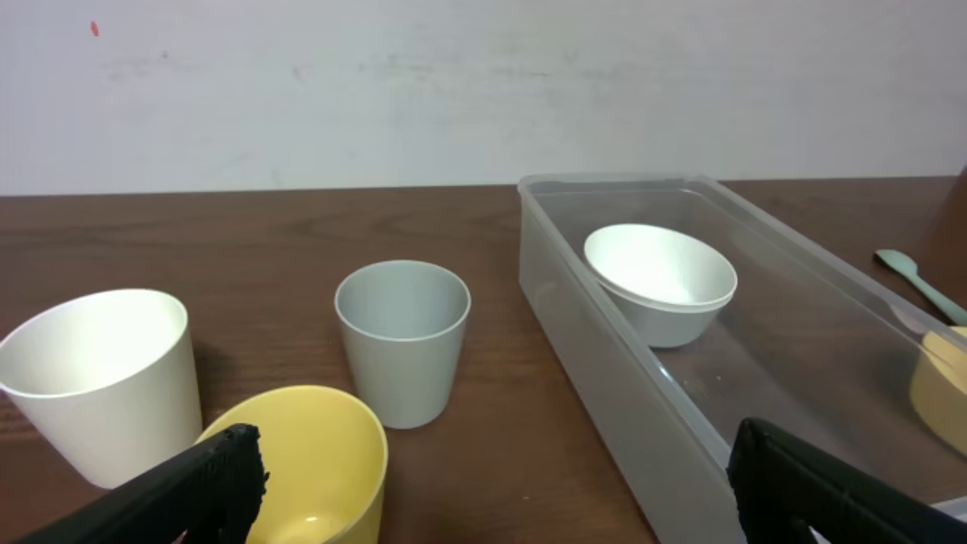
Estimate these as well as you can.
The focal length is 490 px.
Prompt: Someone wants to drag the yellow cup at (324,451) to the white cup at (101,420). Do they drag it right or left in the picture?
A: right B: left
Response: B

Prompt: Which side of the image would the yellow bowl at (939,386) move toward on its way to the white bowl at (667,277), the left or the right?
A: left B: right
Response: A

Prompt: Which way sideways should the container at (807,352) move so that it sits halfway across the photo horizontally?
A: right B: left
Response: B

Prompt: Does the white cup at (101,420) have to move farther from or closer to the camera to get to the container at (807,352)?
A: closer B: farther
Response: B

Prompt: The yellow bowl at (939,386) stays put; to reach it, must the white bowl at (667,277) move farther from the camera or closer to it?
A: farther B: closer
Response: B

